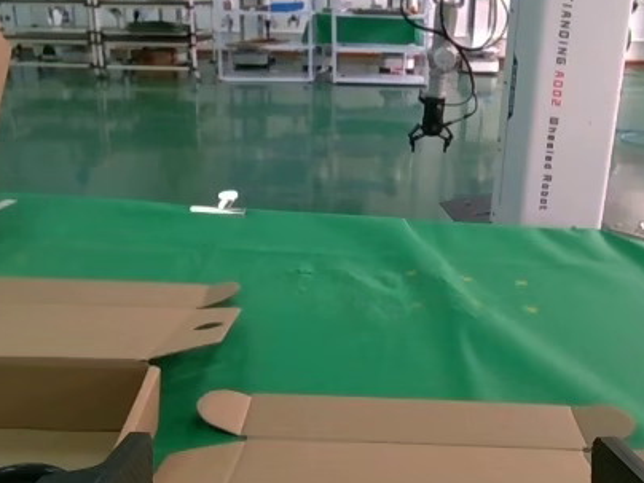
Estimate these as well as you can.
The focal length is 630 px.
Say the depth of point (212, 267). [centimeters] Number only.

68.9

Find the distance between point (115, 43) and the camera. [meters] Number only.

5.544

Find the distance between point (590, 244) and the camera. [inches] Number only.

29.1

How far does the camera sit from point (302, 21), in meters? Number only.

5.379

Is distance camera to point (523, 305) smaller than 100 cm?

Yes

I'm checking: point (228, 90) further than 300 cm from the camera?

Yes

